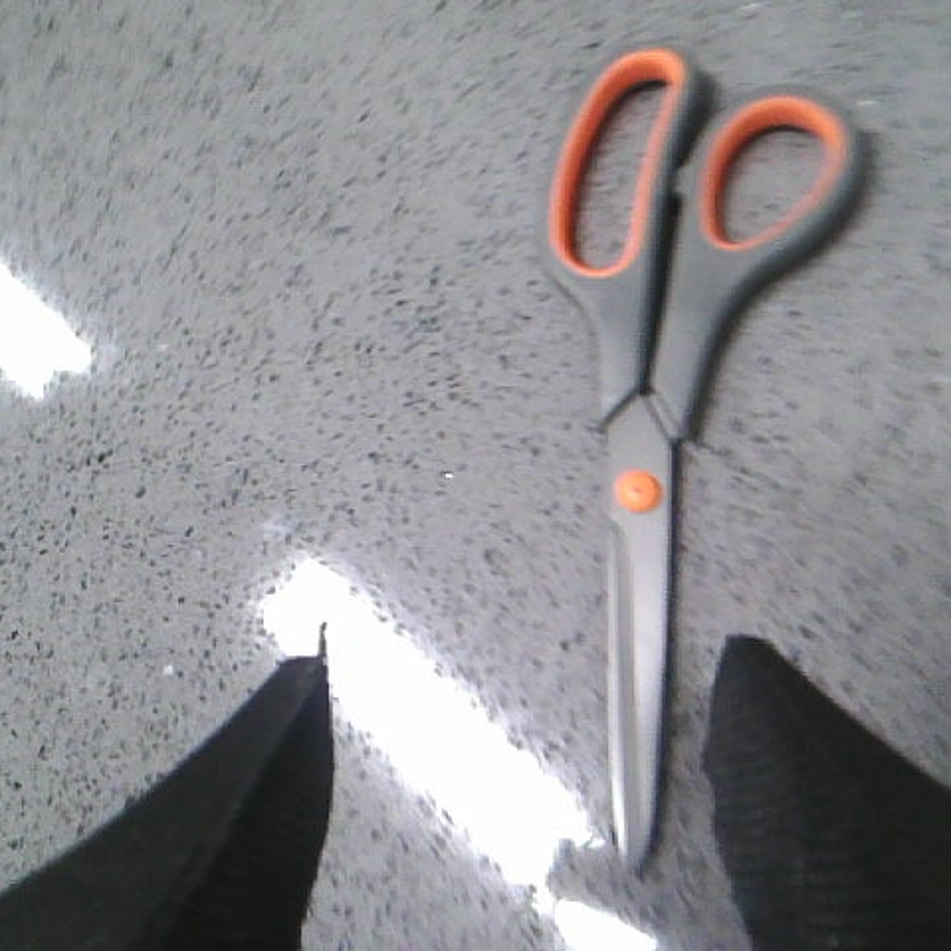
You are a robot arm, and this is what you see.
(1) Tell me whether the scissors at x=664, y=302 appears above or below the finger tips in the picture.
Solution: above
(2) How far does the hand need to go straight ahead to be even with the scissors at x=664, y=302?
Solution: approximately 13.8cm
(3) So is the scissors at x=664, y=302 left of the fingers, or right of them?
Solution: right
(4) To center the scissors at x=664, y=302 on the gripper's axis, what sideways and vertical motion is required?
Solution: right: 3.6cm, then up: 2.2cm
